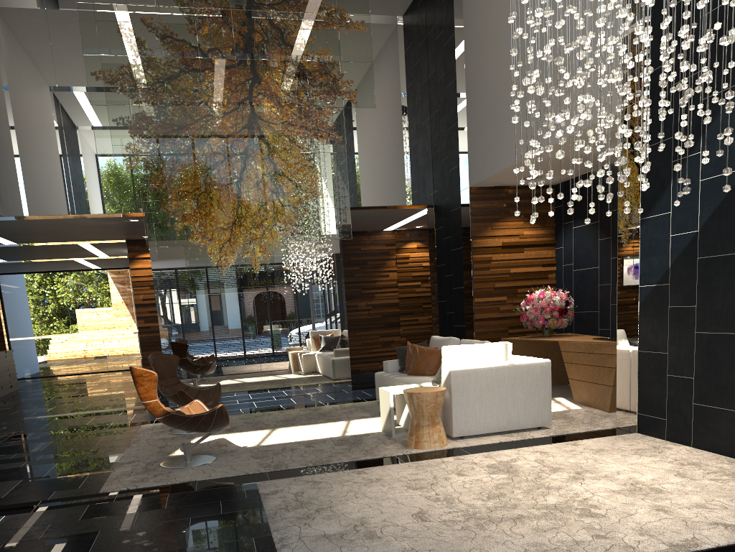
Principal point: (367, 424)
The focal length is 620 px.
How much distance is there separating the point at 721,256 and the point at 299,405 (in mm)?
5599

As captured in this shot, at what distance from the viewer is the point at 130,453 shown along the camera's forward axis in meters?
6.20

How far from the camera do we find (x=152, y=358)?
23.4 ft

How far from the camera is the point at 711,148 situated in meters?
4.46

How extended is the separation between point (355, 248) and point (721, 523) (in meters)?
10.2

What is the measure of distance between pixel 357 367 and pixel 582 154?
22.1ft

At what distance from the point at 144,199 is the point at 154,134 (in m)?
0.81

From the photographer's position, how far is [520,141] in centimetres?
417

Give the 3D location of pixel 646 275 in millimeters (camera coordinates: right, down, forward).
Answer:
(2371, -1267, 5263)

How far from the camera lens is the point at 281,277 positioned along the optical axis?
8.44m

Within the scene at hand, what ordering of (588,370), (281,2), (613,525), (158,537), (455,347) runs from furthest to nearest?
(281,2) → (588,370) → (455,347) → (158,537) → (613,525)

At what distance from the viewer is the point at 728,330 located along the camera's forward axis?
4.50 metres

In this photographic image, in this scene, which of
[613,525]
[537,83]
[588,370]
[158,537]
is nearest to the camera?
[613,525]

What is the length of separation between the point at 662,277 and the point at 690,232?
43 cm

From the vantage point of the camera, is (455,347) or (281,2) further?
(281,2)

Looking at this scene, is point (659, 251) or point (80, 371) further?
point (80, 371)

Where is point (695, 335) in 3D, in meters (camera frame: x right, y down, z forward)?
(2.55, -0.70, 4.81)

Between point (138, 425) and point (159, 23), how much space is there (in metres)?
4.95

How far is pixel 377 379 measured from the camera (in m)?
8.23

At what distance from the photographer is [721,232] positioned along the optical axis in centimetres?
446

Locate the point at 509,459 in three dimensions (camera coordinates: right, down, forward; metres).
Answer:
(1.14, 0.28, 4.96)

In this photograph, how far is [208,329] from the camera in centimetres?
920
